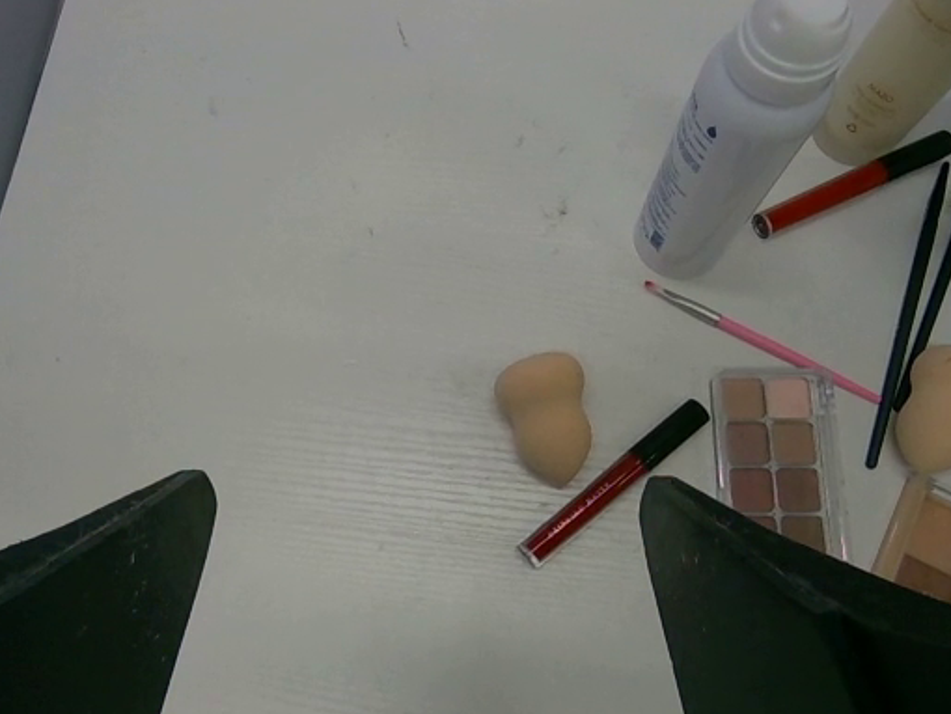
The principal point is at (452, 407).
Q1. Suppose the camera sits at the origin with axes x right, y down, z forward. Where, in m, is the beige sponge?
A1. (0.037, 0.004, 0.308)

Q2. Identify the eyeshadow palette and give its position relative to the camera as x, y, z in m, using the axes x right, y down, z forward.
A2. (0.141, 0.025, 0.323)

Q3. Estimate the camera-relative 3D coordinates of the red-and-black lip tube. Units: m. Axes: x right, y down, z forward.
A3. (0.071, 0.033, 0.317)

